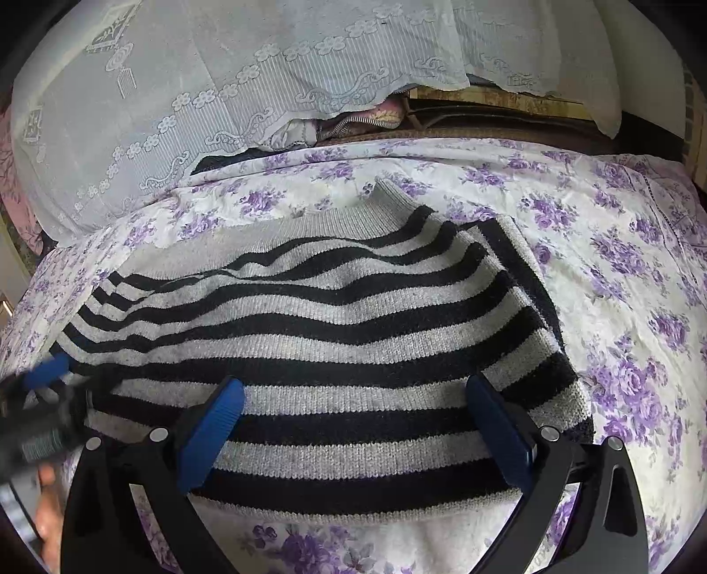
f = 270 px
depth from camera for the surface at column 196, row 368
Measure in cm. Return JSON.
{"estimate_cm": 12.1}
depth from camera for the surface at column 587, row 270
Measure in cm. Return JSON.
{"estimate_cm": 14.6}
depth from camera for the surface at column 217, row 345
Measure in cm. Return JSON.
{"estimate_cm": 12.7}
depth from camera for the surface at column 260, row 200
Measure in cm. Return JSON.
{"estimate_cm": 28.4}
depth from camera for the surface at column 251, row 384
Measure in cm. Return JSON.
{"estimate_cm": 11.2}
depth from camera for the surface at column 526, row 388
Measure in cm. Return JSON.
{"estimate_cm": 8.9}
